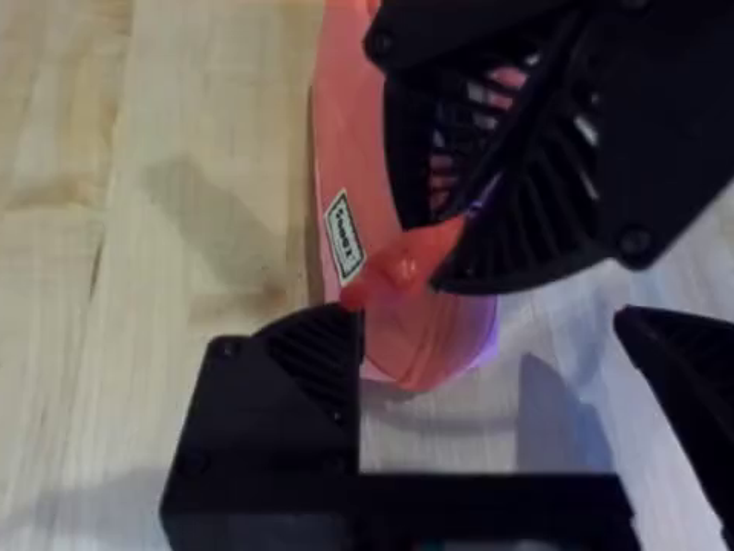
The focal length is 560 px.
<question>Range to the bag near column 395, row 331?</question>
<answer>19.9 cm</answer>
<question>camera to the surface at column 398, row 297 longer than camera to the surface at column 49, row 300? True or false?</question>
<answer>False</answer>
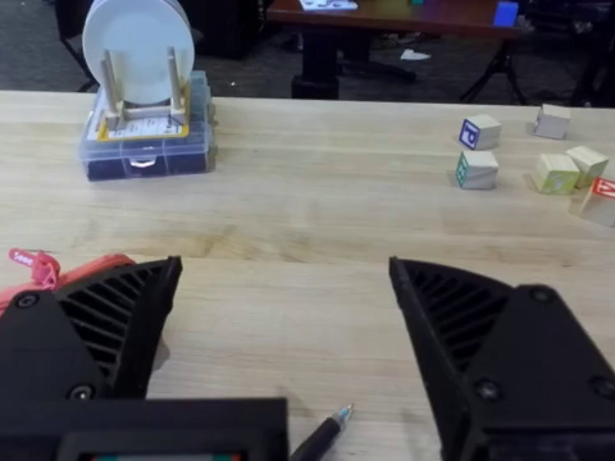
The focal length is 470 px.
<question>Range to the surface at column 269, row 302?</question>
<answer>36.9 cm</answer>
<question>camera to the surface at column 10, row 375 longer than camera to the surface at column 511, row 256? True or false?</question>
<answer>False</answer>
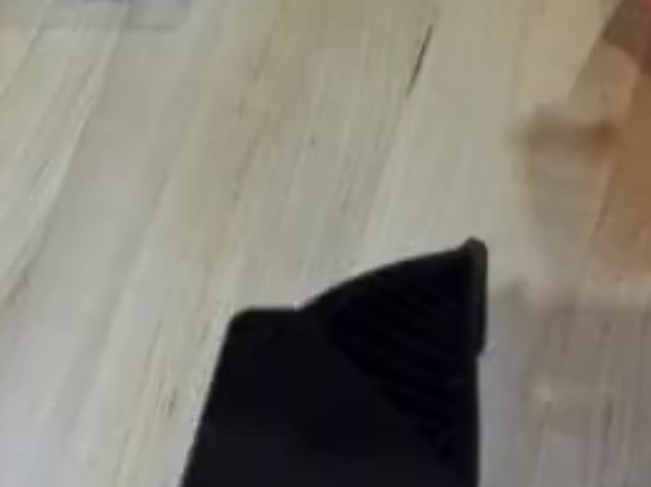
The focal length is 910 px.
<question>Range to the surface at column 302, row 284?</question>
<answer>38.7 cm</answer>
